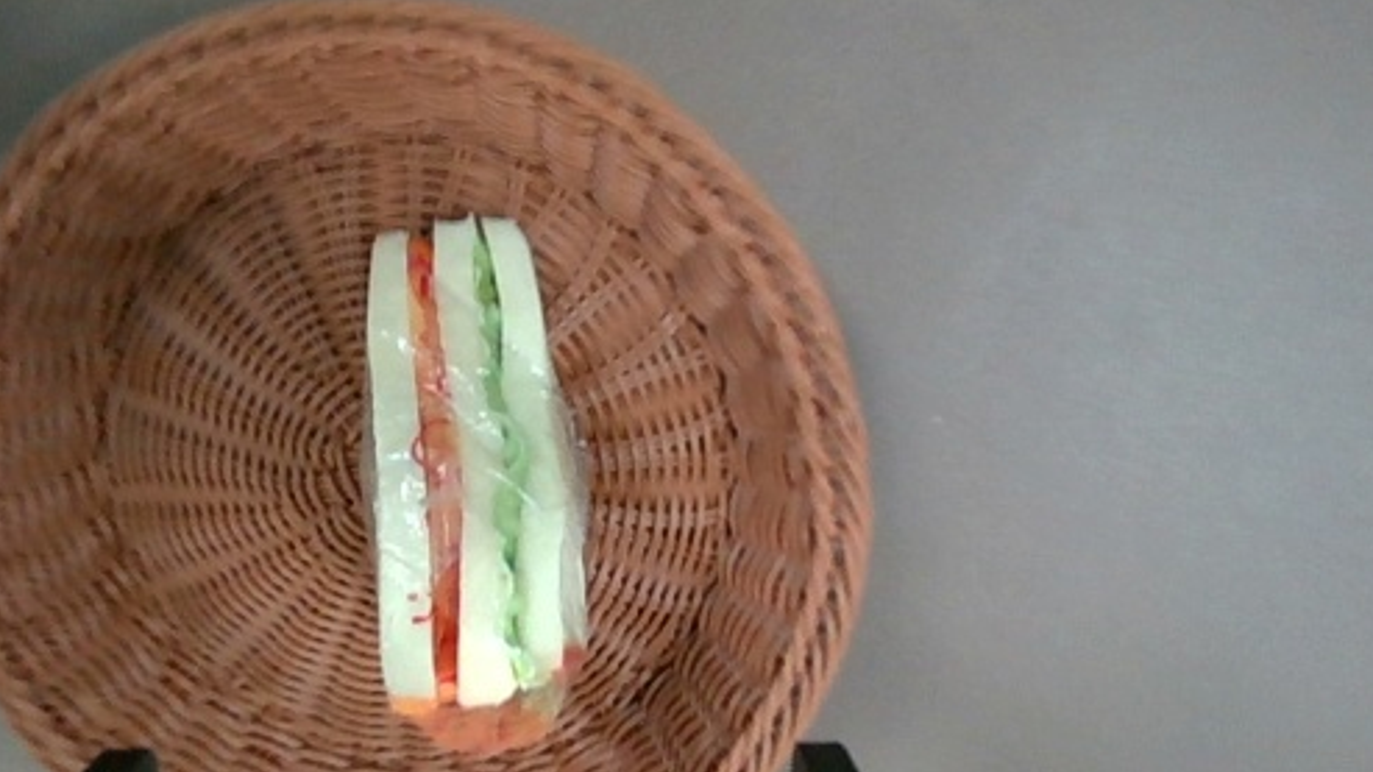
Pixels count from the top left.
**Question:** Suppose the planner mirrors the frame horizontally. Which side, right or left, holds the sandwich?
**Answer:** right

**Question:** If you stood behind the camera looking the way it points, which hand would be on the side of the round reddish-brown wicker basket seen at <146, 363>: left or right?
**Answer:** left

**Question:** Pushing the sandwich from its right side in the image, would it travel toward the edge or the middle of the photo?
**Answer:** the edge

